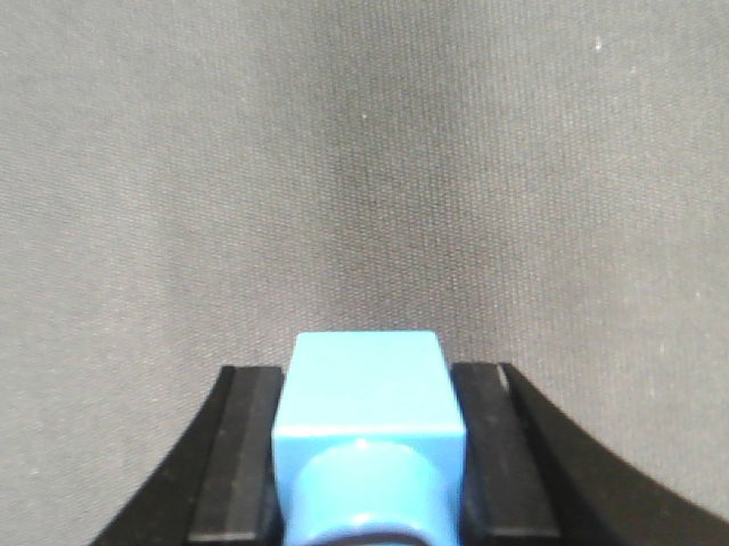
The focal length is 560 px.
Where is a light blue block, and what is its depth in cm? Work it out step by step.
Pixel: (368, 432)
Edge pixels: (272, 438), (465, 438)
Size in pixels = 465 − 272 = 193 px
Physical size ≈ 2.8 cm
Depth = focal length × physical size / size in pixels = 560 × 2.8 / 193 = 8.1 cm
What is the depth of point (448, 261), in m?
0.22
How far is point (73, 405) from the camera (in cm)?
23.1
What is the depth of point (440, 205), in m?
0.22
